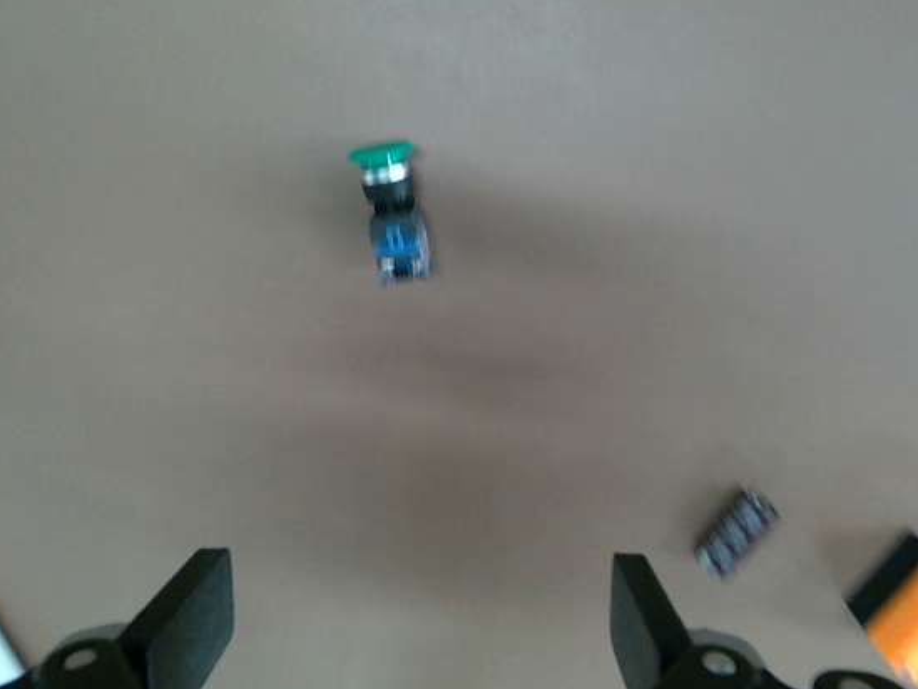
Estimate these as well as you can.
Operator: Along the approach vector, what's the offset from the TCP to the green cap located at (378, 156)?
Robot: 21.7 cm
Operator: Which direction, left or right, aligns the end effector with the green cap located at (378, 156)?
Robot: left
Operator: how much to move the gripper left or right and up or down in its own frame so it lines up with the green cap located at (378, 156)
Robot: 3.9 cm left, 13.5 cm up
